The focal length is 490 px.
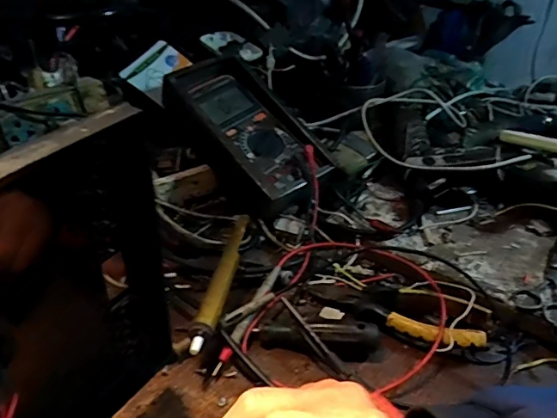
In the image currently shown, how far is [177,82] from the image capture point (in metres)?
0.574

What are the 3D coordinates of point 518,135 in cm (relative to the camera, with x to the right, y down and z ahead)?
(28.8, -8.8, 59.4)

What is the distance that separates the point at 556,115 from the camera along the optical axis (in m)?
0.688

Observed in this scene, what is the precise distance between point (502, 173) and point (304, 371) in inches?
12.07

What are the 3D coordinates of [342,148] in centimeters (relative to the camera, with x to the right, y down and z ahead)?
(8.3, -7.8, 64.0)

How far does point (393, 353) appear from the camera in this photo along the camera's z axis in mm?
424

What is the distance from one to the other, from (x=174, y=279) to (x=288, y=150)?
19.8 centimetres

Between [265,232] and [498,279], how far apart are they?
0.237m

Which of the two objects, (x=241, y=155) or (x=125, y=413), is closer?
(x=125, y=413)

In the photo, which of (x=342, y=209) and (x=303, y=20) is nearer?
(x=342, y=209)

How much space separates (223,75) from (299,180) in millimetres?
174

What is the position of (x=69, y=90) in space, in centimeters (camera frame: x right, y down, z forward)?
(-22.6, -12.8, 53.5)

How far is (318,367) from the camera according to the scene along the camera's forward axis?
1.332ft

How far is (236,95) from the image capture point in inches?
23.97

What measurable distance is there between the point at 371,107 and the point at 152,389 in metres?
0.451

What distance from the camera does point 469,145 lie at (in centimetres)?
58.6

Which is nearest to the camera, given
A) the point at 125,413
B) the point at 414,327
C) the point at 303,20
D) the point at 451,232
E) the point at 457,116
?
the point at 125,413

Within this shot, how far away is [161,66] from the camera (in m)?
0.653

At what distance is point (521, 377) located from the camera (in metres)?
0.404

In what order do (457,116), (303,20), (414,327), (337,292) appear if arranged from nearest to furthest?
(414,327) → (337,292) → (457,116) → (303,20)

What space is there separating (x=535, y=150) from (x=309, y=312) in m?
0.350

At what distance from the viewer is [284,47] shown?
781 millimetres

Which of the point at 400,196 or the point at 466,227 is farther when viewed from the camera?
the point at 400,196
